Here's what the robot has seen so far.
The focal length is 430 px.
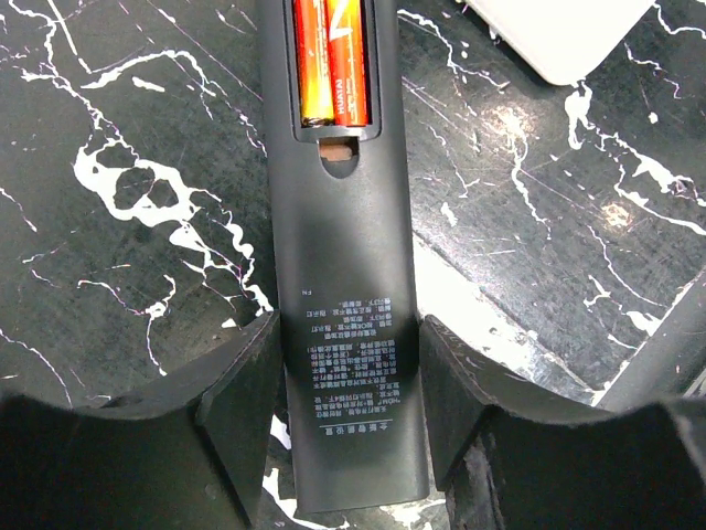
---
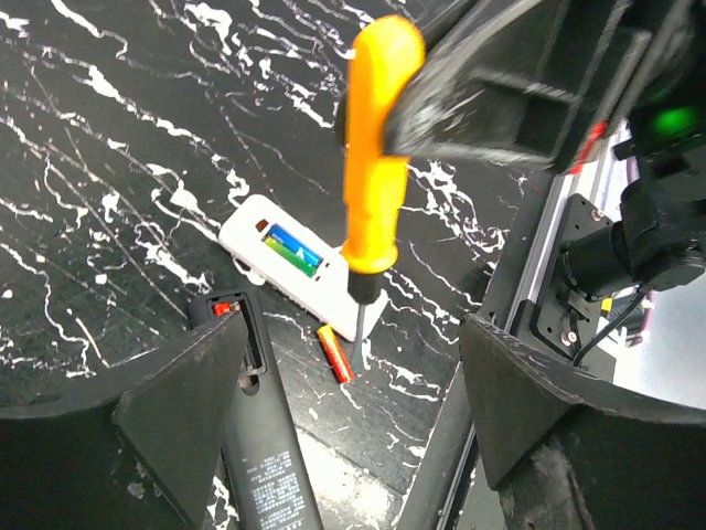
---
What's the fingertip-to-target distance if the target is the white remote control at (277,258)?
170 millimeters

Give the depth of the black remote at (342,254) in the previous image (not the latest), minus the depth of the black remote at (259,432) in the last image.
-131 millimeters

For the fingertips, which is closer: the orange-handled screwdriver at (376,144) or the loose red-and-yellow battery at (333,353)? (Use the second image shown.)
the orange-handled screwdriver

